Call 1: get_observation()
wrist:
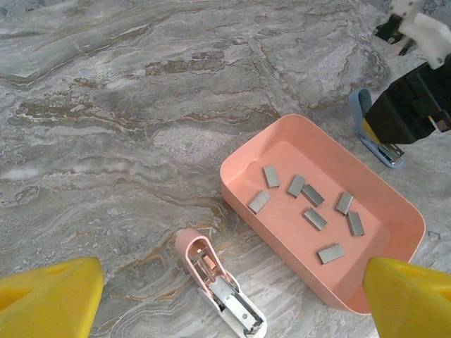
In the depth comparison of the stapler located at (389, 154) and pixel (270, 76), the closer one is the stapler located at (389, 154).
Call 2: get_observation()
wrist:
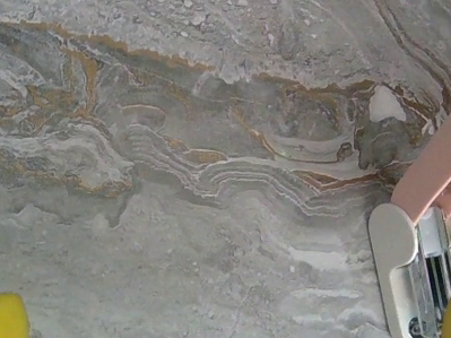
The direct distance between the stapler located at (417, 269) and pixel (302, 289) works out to 47 mm.
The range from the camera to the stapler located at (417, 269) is 179 mm.
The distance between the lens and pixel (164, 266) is 161 mm.
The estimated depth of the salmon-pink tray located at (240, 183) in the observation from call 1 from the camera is 305 mm.
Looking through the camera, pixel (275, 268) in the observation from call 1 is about 266 mm away.
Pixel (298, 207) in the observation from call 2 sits 184 mm from the camera.
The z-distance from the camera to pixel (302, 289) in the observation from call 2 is 180 mm.
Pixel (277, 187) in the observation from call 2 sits 182 mm from the camera.
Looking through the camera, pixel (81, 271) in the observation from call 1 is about 82 mm away.
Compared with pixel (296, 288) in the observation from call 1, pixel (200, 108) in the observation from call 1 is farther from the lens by 94 mm.
